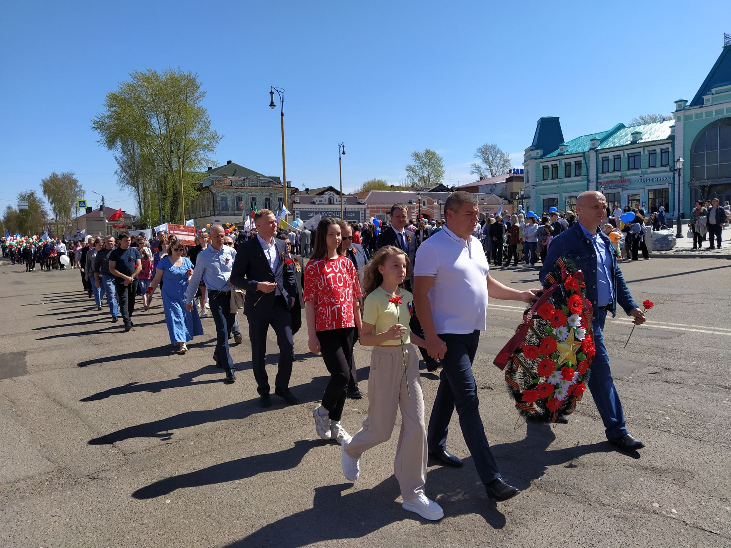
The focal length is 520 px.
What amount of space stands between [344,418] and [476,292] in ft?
7.05

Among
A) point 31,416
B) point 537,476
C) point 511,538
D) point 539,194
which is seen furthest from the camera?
point 539,194

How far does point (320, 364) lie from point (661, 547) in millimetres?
4787

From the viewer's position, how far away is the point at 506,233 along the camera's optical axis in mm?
20531

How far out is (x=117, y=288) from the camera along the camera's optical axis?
1045cm

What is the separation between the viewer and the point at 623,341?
727 cm

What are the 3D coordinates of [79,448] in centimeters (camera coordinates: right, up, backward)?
(-246, -150, -450)

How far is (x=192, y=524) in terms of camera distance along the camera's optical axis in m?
3.18

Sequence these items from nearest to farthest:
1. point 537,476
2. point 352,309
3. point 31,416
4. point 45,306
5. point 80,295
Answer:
point 537,476, point 352,309, point 31,416, point 45,306, point 80,295

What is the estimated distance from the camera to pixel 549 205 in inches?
2419

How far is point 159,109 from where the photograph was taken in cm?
4581

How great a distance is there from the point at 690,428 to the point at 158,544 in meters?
4.03

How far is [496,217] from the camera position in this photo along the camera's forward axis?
20.7 m

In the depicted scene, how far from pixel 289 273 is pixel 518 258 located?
58.0 ft

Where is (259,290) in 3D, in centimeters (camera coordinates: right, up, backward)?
(-108, -17, -530)

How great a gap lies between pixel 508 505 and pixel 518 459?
67 cm

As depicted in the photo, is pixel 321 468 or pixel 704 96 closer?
pixel 321 468

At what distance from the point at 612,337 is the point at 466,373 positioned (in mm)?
5114

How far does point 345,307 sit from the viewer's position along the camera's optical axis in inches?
172

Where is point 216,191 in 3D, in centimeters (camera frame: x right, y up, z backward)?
(-2082, 1160, -7312)

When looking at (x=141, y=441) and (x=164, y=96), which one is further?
(x=164, y=96)

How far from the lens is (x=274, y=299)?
538cm
